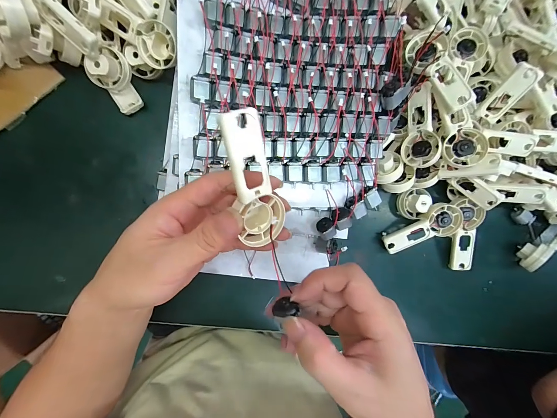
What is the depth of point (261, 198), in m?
0.16
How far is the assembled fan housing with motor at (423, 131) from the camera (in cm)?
29.5
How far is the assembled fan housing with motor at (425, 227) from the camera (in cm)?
32.2
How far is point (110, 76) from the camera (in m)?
0.25
